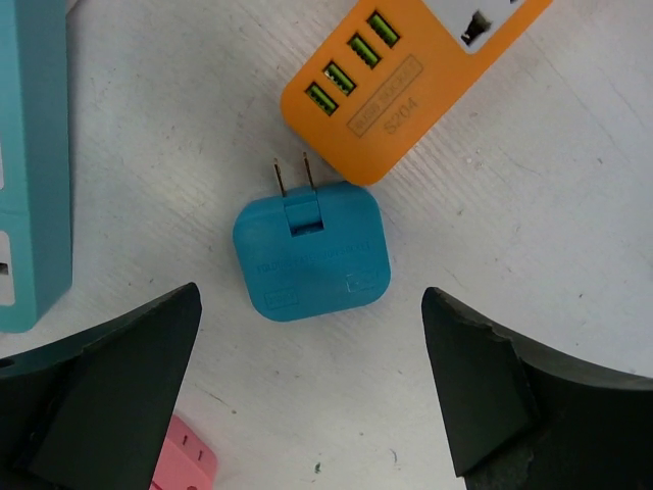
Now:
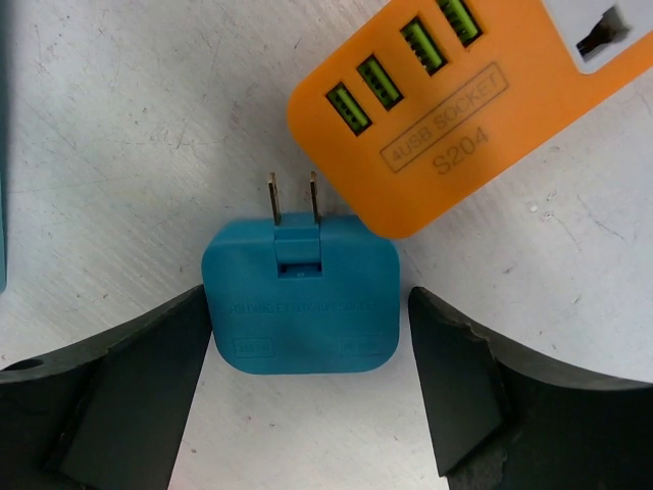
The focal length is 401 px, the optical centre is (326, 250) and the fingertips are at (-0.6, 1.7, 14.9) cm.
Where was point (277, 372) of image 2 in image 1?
[301, 316]
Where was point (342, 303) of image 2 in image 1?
[342, 249]
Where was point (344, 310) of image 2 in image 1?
[345, 254]
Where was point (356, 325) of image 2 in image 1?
[355, 264]
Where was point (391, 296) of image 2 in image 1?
[378, 237]
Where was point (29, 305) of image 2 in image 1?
[90, 298]
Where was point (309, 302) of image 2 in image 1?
[318, 252]
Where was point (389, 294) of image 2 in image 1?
[376, 236]
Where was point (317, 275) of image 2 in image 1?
[320, 229]
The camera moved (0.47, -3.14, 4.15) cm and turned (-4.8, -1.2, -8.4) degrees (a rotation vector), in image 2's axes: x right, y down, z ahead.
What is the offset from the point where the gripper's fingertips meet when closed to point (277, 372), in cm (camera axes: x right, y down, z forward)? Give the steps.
Match in image 1: (301, 316)
Lens distortion: small
Without the rotation = (301, 316) rotated by (4.8, 1.2, 8.4) degrees = (303, 278)
Disparity in y = 278 - 372 = -94 px
Pixels from centre = 278 - 250 = 28 px
Depth = (focal length * move down - pixels from centre * move ahead) / disparity = (401 * (-3.14) - 28 * 4.15) / (-94) = (-1259.14 - 116.2) / (-94) = -1375.34 / (-94) = 14.6 cm
Right of the camera = (x - centre x) * depth / focal length = (277 - 326) * 14.6 / 401 = -1.8 cm
Down from the camera = (y - centre y) * depth / focal length = (372 - 250) * 14.6 / 401 = 4.4 cm
Offset = (right, down, depth) - fingertips = (-1.8, 4.4, 14.6) - (-0.6, 1.7, 14.9) = (-1.2, 2.7, -0.3) cm
If I closed now, would that point be between the fingertips? maybe
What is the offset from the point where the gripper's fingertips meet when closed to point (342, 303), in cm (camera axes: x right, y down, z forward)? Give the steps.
Match in image 1: (342, 249)
Lens distortion: small
Without the rotation = (342, 249) rotated by (4.8, 1.2, 8.4) degrees = (353, 218)
Disparity in y = 218 - 303 = -85 px
Pixels from centre = 218 - 250 = -32 px
Depth = (focal length * move down - pixels from centre * move ahead) / disparity = (401 * (-3.14) - (-32) * 4.15) / (-85) = (-1259.14 - (-132.8)) / (-85) = -1126.34 / (-85) = 13.3 cm
Right of the camera = (x - centre x) * depth / focal length = (342 - 326) * 13.3 / 401 = 0.5 cm
Down from the camera = (y - centre y) * depth / focal length = (303 - 250) * 13.3 / 401 = 1.8 cm
Offset = (right, down, depth) - fingertips = (0.5, 1.8, 13.3) - (-0.6, 1.7, 14.9) = (1.1, 0.1, -1.6) cm
If I closed now, would that point be between the fingertips? maybe
